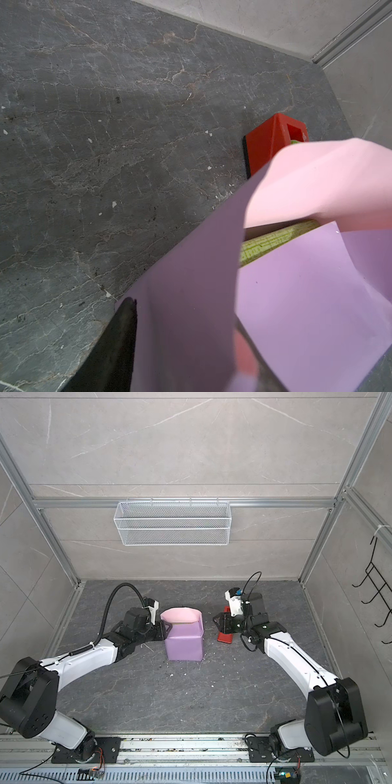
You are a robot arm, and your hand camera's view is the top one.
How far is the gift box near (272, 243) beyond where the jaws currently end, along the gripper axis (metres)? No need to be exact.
0.03 m
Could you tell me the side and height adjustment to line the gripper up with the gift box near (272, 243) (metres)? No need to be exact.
Right 0.06 m, then up 0.01 m
